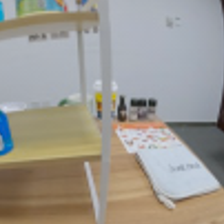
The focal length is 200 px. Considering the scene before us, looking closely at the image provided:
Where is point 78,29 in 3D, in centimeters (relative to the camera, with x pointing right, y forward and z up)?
(-5.1, 33.1, 15.3)

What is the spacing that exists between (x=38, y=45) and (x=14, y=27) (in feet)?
6.021

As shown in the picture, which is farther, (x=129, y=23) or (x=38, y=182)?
(x=129, y=23)

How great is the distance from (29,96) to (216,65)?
247.6 centimetres

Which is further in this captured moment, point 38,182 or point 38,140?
point 38,182

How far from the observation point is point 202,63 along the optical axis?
7.639 ft

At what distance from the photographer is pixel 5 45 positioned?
5.514 ft

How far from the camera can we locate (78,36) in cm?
36.5

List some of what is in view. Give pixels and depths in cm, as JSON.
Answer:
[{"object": "shelf", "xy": [27, 134], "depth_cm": 28.5}]

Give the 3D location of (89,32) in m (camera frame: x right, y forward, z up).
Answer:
(-0.180, 1.880, 0.835)

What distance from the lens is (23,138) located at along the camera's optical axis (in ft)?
0.890

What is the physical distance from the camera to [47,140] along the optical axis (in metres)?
0.268

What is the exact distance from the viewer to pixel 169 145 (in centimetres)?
59.8

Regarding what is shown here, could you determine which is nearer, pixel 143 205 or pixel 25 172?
pixel 143 205

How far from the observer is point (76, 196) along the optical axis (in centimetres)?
36.9

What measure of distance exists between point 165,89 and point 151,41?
1.990 ft

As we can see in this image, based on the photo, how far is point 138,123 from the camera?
29.14 inches

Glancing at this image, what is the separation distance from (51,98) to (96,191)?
1.764 m
